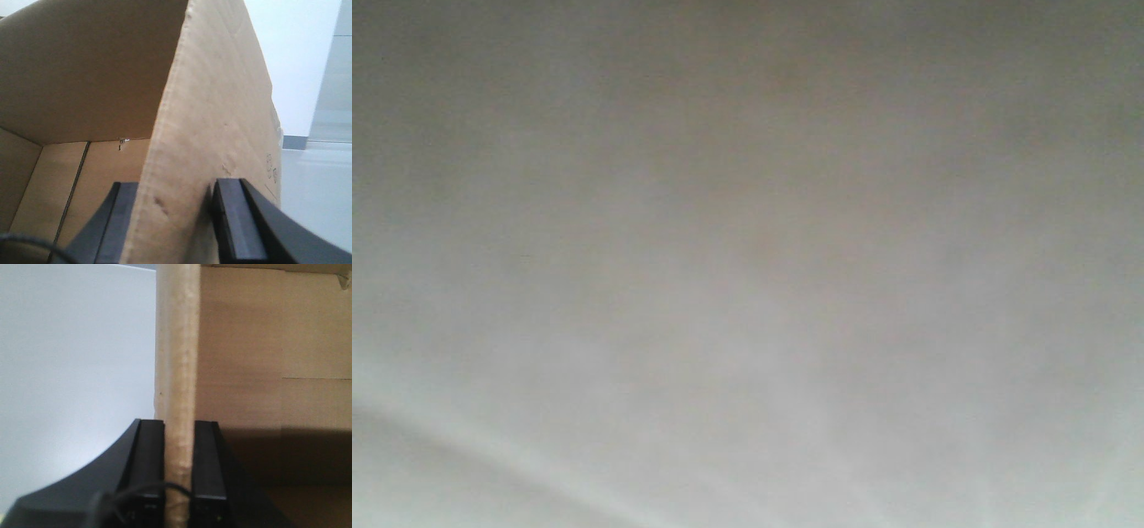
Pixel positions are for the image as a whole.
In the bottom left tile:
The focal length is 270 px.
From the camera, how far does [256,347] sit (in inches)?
13.18

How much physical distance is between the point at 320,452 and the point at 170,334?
1.058 ft

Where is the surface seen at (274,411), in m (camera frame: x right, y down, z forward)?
(0.131, 0.035, 0.339)

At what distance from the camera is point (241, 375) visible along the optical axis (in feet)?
1.078

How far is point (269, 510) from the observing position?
0.217 feet

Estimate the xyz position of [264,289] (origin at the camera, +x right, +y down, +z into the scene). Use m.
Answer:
(0.118, -0.116, 0.338)

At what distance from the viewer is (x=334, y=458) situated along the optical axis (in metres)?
0.340

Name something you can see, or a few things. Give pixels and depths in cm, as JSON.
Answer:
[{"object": "box", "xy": [253, 363], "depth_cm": 33.1}]

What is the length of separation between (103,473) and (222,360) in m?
0.272

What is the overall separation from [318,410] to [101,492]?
33.9 centimetres

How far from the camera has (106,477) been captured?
0.241 feet

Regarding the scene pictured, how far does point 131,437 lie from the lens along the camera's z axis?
99mm

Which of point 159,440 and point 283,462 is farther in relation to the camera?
point 283,462

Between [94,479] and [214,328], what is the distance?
290mm

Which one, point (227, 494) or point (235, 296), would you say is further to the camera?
point (235, 296)

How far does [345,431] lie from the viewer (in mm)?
338

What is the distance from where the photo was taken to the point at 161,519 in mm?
79
